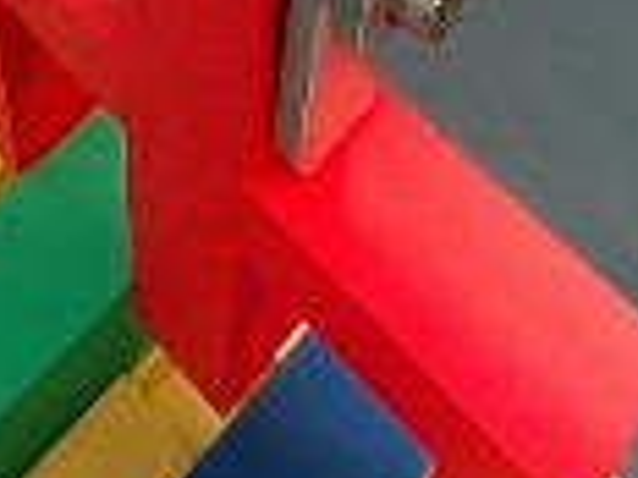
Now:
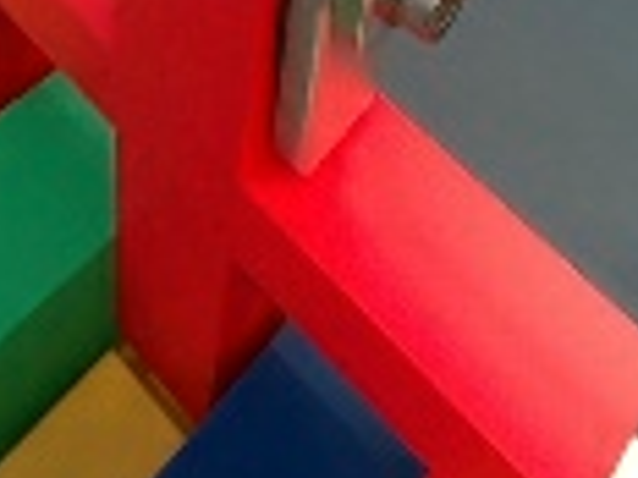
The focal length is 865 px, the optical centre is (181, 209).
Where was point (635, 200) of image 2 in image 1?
[627, 203]
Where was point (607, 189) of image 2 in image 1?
[601, 193]
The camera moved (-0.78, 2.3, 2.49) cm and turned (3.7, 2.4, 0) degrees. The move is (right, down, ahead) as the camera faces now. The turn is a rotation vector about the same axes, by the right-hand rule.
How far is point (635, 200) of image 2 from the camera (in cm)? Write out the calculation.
In image 1: (627, 203)
Lens distortion: small
With the camera's turn undone = (627, 203) rotated by (-3.7, -2.4, 0) degrees = (583, 258)
Disparity in y = 258 - 200 = 58 px
Pixels from centre = 258 - 209 = 49 px
Depth = (focal length × move down - pixels from centre × move ahead) / disparity = (865 × 2.3 - 49 × 2.49) / 58 = (1989.5 - 122.01) / 58 = 1867.49 / 58 = 32.2 cm
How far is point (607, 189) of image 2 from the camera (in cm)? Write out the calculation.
In image 1: (601, 193)
Lens distortion: small
With the camera's turn undone = (601, 193) rotated by (-3.7, -2.4, 0) degrees = (557, 249)
Disparity in y = 249 - 189 = 60 px
Pixels from centre = 249 - 209 = 40 px
Depth = (focal length × move down - pixels from centre × move ahead) / disparity = (865 × 2.3 - 40 × 2.49) / 60 = (1989.5 - 99.6) / 60 = 1889.9 / 60 = 31.5 cm
